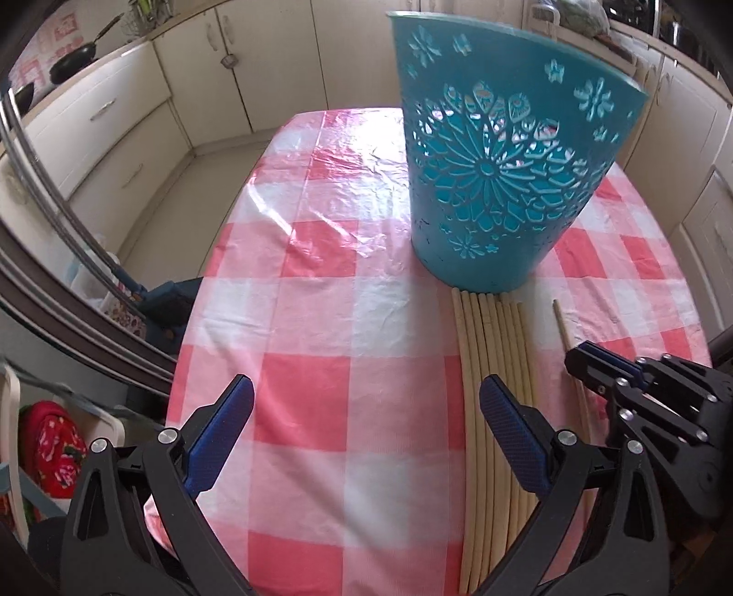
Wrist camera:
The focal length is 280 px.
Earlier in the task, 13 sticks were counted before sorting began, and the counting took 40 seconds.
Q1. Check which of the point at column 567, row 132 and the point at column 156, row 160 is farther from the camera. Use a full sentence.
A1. From the camera's viewpoint, the farther of the point at column 567, row 132 and the point at column 156, row 160 is the point at column 156, row 160.

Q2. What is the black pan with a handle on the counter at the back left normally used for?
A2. Cooking or frying food

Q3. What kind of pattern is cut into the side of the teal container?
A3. A flower pattern

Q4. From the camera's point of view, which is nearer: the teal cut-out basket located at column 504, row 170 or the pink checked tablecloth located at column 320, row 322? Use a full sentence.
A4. Of the teal cut-out basket located at column 504, row 170 and the pink checked tablecloth located at column 320, row 322, nearest the camera position is the teal cut-out basket.

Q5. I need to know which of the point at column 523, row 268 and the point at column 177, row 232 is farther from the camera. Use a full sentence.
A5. Out of the point at column 523, row 268 and the point at column 177, row 232, the one further from the camera is the point at column 177, row 232.

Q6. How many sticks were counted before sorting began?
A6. 13 sticks were counted before sorting began.

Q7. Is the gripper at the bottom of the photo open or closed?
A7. Open

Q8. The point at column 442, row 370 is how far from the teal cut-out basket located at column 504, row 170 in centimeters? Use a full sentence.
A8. The straight-line distance between the teal cut-out basket located at column 504, row 170 and the point at column 442, row 370 is 11.3 centimetres.

